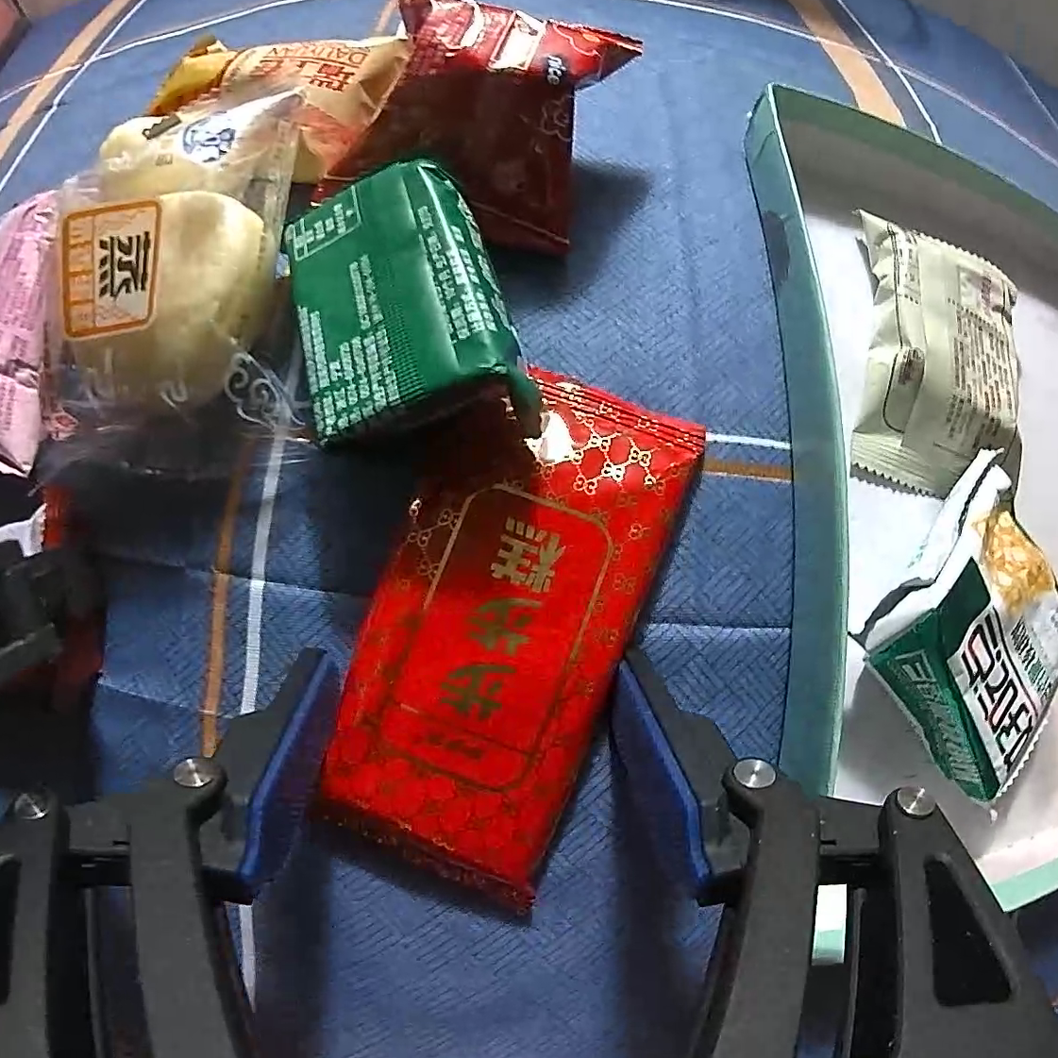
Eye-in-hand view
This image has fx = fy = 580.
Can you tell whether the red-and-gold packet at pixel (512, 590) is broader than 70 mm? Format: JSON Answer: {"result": false}
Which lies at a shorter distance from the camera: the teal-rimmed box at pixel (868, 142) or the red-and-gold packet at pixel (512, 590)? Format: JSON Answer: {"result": "red-and-gold packet"}
